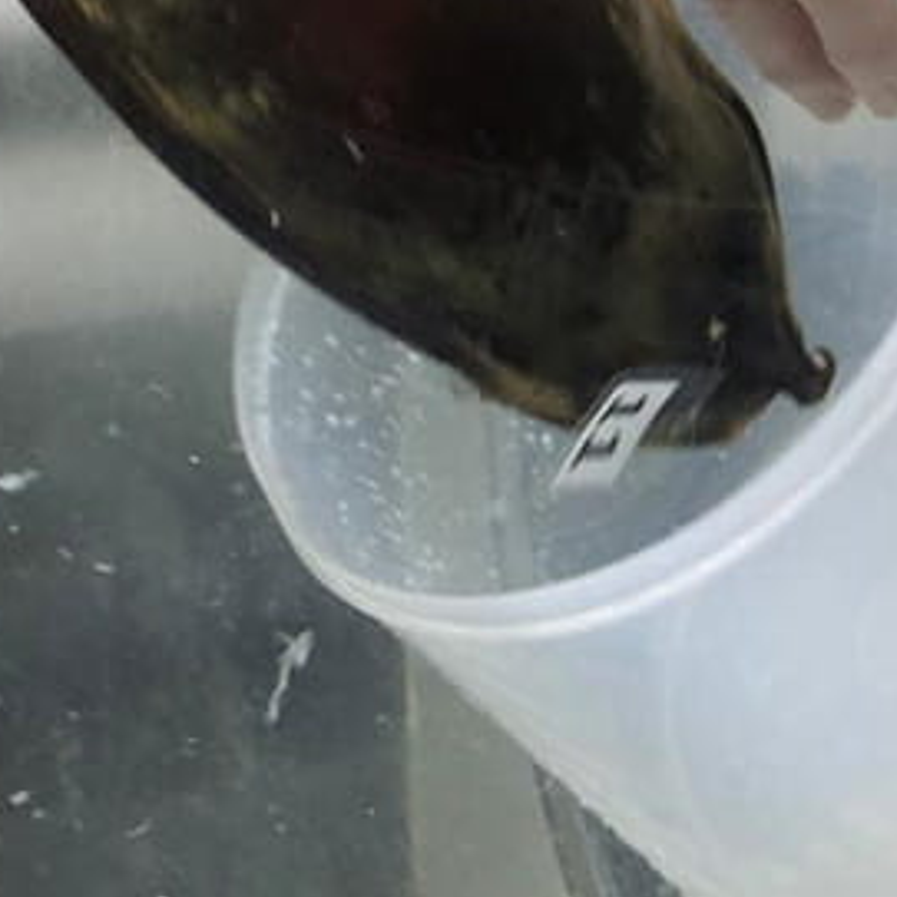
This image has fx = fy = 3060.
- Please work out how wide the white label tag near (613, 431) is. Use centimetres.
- 1.1 centimetres
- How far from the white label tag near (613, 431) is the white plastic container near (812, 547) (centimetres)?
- 6.0 centimetres
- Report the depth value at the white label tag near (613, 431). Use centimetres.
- 58.7 centimetres
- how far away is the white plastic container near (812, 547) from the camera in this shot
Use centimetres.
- 53.8 centimetres
